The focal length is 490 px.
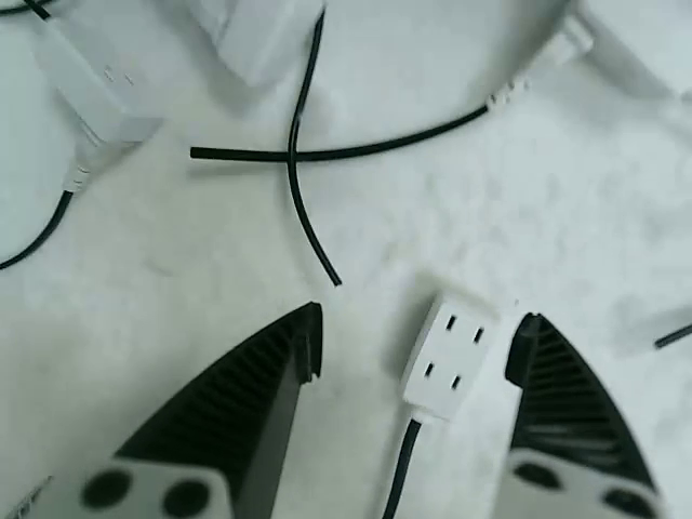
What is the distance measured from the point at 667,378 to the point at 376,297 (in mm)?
127

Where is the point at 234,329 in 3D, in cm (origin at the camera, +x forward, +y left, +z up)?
(25.1, 5.4, -3.9)

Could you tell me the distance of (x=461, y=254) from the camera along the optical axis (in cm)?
21.8

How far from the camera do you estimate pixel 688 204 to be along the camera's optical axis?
0.196 m

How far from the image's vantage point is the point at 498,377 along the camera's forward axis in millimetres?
223

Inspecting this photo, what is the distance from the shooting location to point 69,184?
0.257 meters

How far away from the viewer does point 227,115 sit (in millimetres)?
234

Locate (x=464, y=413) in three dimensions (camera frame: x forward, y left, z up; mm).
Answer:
(230, -58, -75)

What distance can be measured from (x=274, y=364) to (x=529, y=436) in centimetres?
5.3

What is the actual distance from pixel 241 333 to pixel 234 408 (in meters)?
0.160

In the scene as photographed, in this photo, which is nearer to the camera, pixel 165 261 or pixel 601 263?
pixel 601 263

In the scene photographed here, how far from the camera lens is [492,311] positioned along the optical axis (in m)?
0.219

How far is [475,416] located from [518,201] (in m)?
0.101

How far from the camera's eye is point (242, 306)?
248 mm

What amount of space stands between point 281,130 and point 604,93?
137 mm

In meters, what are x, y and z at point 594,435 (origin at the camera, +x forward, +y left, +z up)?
(0.086, -0.044, -0.032)

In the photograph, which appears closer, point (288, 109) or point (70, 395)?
point (288, 109)

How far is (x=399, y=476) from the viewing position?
236 mm

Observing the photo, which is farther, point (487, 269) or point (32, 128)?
point (32, 128)

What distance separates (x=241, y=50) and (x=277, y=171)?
0.054 metres

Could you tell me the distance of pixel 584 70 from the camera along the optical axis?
0.196 meters
